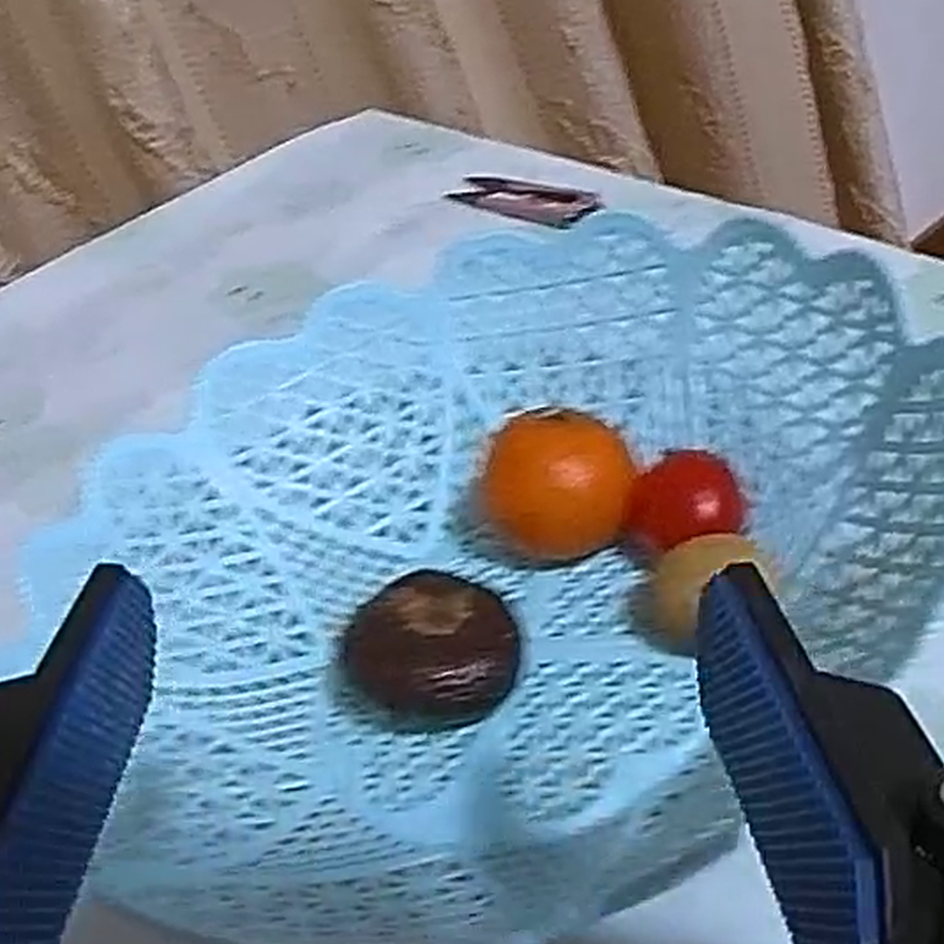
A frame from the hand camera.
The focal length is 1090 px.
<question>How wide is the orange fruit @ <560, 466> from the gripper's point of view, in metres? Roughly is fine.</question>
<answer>roughly 0.04 m</answer>
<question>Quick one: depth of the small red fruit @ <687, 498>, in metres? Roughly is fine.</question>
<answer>Close to 0.24 m.</answer>
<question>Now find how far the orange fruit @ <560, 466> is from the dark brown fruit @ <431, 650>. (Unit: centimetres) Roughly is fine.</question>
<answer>Somewhere around 5 cm.</answer>
